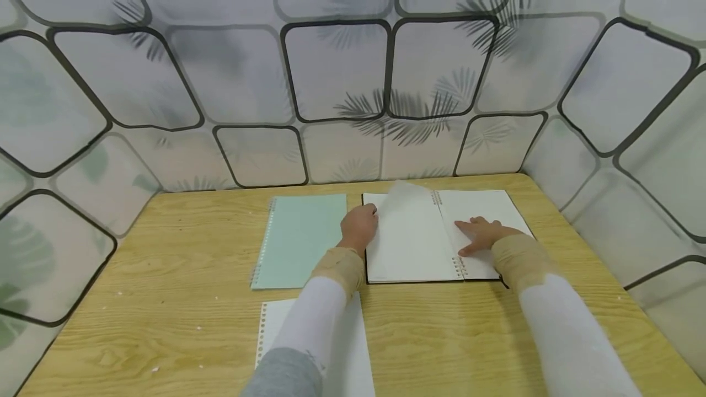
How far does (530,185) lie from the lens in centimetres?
68.3

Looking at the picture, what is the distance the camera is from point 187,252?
554mm

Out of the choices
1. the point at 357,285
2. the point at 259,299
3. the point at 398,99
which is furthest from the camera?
the point at 398,99

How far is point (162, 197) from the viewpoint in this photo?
2.192ft

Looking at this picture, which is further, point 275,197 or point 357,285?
point 275,197

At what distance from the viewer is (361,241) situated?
48.2 centimetres

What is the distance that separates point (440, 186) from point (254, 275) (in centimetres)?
48.8

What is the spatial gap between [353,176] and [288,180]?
0.17 metres

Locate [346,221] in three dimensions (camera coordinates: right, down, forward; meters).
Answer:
(-0.010, 0.051, 0.521)

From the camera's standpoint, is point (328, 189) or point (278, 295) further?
point (328, 189)

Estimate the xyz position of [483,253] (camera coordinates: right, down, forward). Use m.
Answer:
(0.241, 0.113, 0.488)

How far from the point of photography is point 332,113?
0.57m

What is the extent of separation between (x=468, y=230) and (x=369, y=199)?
234 millimetres

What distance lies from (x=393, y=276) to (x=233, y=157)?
473mm

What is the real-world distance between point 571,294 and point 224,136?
67.6 cm

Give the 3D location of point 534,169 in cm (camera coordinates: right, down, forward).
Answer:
(46.8, -8.2, 67.8)

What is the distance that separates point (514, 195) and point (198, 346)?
0.74m

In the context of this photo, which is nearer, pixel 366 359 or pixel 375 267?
pixel 366 359

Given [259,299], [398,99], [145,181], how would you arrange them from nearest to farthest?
1. [259,299]
2. [398,99]
3. [145,181]

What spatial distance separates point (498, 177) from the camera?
2.313 ft

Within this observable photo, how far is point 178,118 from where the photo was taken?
542 millimetres

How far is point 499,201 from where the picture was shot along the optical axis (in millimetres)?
639

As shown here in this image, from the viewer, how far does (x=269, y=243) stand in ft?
1.84
